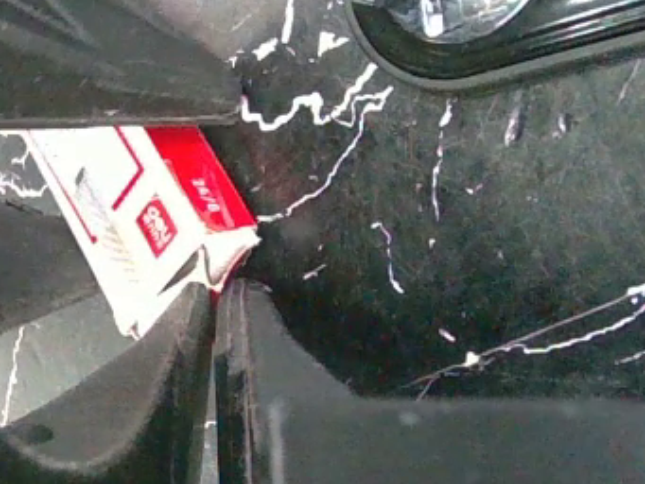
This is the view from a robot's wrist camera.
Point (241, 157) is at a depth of 6.0 inches.
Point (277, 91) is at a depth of 5.7 inches.
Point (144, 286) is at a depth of 5.9 inches.
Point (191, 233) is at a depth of 5.6 inches.
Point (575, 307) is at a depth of 4.5 inches.
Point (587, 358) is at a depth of 4.5 inches.
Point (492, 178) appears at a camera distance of 4.7 inches.
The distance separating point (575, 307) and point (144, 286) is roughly 3.2 inches.
